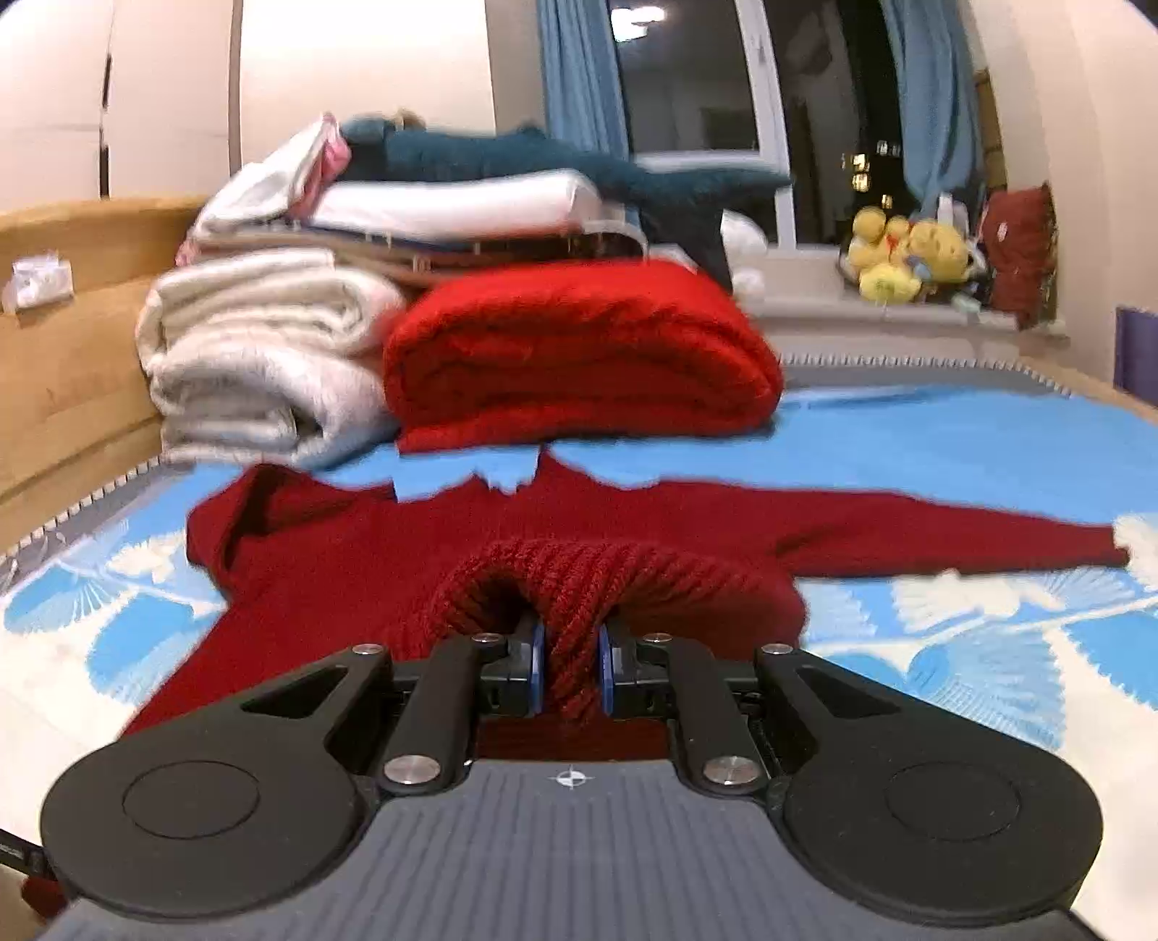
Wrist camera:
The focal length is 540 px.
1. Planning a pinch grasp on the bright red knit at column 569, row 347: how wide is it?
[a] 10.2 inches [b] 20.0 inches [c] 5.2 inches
a
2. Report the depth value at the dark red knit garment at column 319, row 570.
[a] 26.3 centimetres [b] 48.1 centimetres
b
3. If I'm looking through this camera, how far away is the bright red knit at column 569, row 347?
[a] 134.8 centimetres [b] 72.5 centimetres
b
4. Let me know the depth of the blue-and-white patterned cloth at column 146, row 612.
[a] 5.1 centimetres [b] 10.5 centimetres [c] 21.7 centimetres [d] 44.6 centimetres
d
